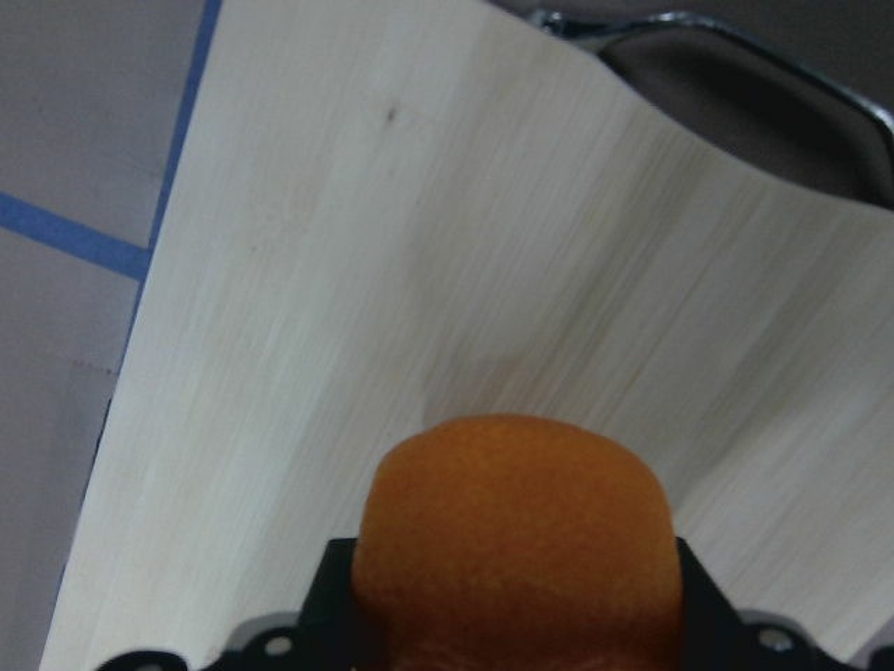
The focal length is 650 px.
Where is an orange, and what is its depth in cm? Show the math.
Pixel: (517, 548)
Opposite edges: (358, 543), (673, 543)
Size in pixels = 673 - 358 = 315 px
True size ~ 6.7 cm
Distance from the camera = focal length * true size / size in pixels = 650 * 6.7 / 315 = 13.8 cm
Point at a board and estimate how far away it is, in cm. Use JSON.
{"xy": [433, 222], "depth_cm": 18.0}
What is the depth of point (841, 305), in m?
0.182
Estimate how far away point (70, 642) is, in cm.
24.2
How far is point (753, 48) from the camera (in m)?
0.165
